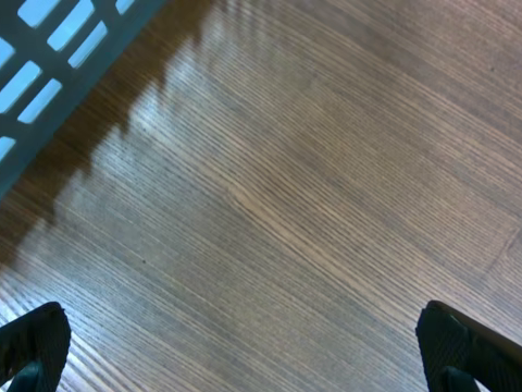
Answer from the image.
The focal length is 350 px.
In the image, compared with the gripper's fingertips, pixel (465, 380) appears lower.
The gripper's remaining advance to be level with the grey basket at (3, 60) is 7.8 cm.
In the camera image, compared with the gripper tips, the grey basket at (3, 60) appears higher.
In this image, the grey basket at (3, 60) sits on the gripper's left.
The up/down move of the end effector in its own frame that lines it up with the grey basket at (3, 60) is 6.0 cm up.
